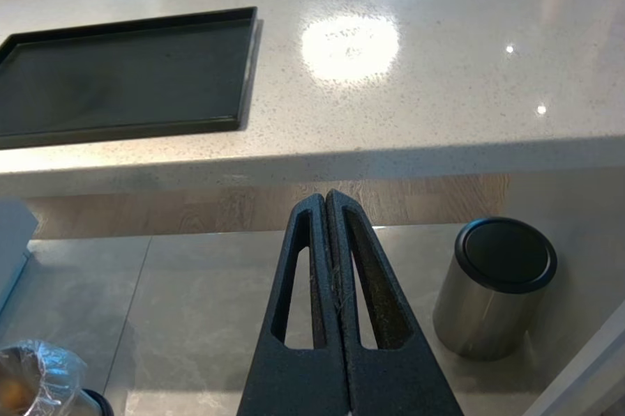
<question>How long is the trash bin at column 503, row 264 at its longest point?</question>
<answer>350 mm</answer>
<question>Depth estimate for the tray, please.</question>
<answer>532 mm</answer>
